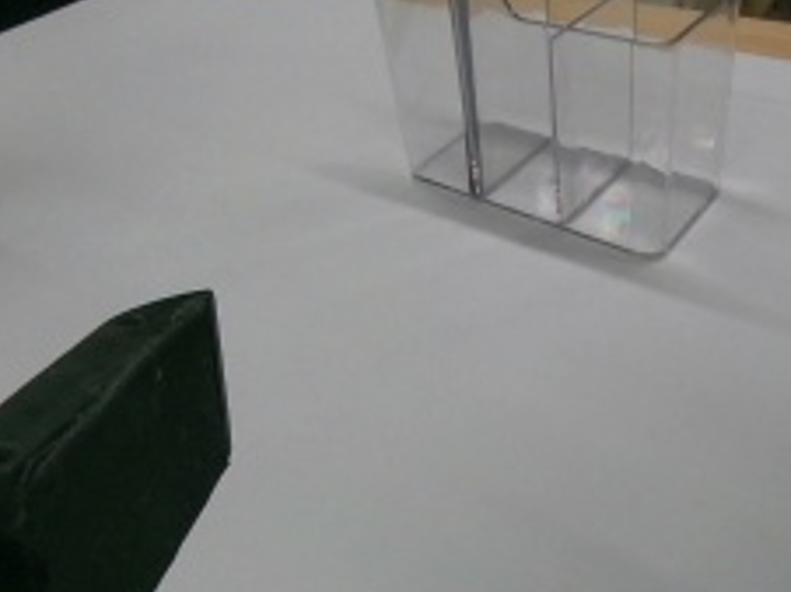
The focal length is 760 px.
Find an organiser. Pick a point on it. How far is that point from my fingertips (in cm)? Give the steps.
Where the fingertips would meet: at (555, 316), depth: about 11.2 cm
Organiser: at (554, 40), depth: about 24.9 cm
Forward = object depth - fingertip depth = 24.9 - 11.2 = 13.7 cm
Right of the fingertips: about 1.1 cm
Down from the fingertips: about -8.2 cm
Distance = sqrt(forward^2 + right^2 + down^2) = sqrt(13.7^2 + 1.1^2 + (-8.2)^2) = 16.0 cm
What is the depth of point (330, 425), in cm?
23.9
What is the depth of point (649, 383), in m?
0.24
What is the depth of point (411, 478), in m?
0.22
